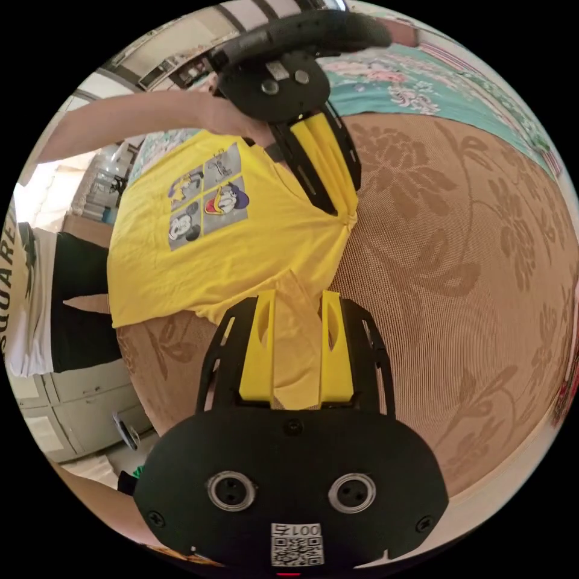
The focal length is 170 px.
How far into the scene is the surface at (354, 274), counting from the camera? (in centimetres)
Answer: 20.0 cm.
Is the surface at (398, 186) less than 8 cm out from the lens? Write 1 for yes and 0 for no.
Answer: 0
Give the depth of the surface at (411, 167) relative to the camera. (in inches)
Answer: 7.0 in.
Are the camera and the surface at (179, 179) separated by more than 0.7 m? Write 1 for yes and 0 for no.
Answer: 0
